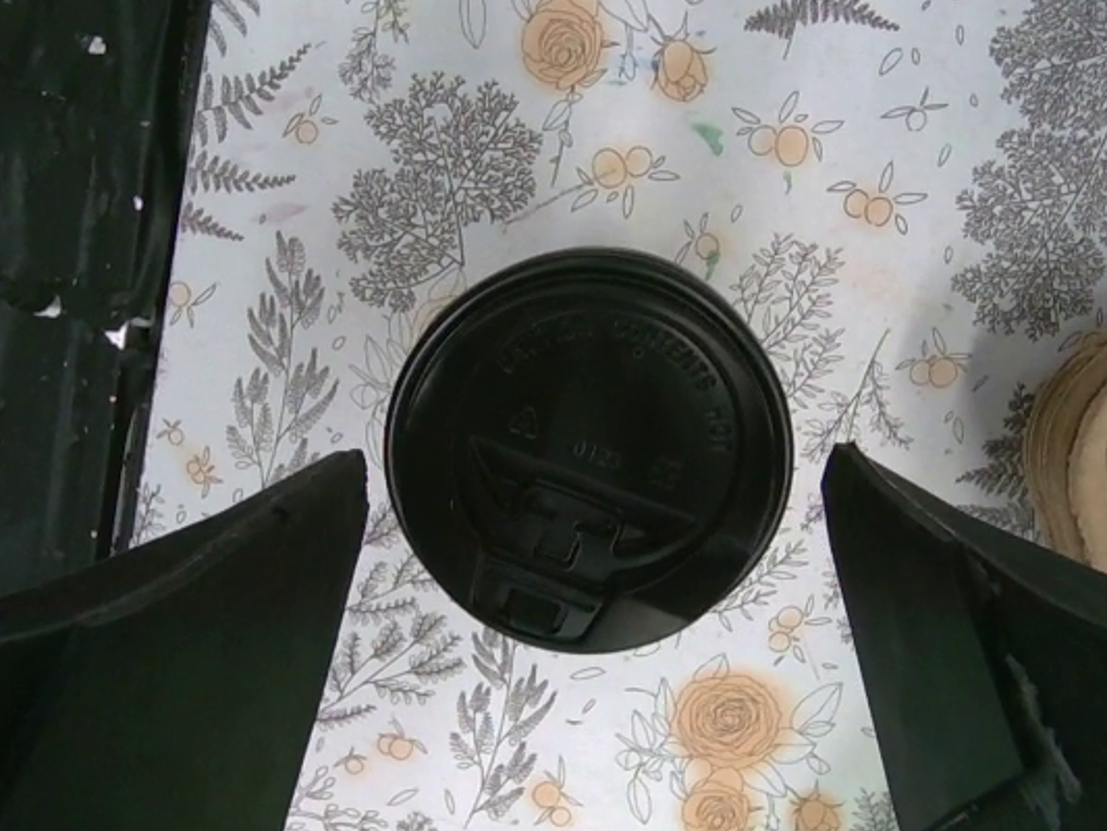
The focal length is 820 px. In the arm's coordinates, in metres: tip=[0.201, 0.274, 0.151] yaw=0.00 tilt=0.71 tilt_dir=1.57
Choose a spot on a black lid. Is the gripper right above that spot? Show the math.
Black lid: at (590, 426)
Where the gripper would land: (596, 443)
Offset right in the image ≈ -0.001 m
Offset up in the image ≈ 0.004 m
Image right, in the arm's axes = (cos(yaw), sin(yaw)) = (cos(0.00), sin(0.00)) = (1.000, 0.000)
Image up, in the arm's axes = (-sin(yaw), cos(yaw)) = (0.000, 1.000)
Move = offset right × image right + offset up × image up = -0.001 × (1.000, 0.000) + 0.004 × (0.000, 1.000) = (-0.001, 0.004) m
Target = tip + move = (0.201, 0.274) + (-0.001, 0.004) = (0.200, 0.278) m
Length of the move = √((-0.001)² + 0.004²) = 0.004 m
Lined up (within 0.02 m)? 0.004 < 0.02, so yes
